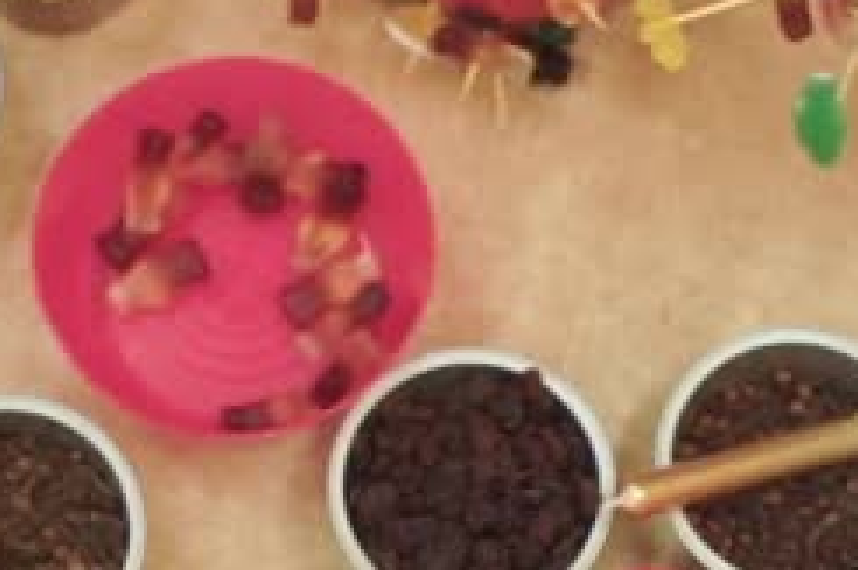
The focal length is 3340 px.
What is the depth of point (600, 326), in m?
0.961
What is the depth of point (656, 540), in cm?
94.5
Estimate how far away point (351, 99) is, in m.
0.948
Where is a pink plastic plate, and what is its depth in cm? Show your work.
Pixel: (236, 246)
Edges: (68, 347), (393, 131)
Size in the image = sqrt((393 - 68)^2 + (347 - 131)^2) = 390 px
Physical size: about 11.3 cm
Depth = focal length * physical size / size in the image = 3340 * 11.3 / 390 = 96.8 cm
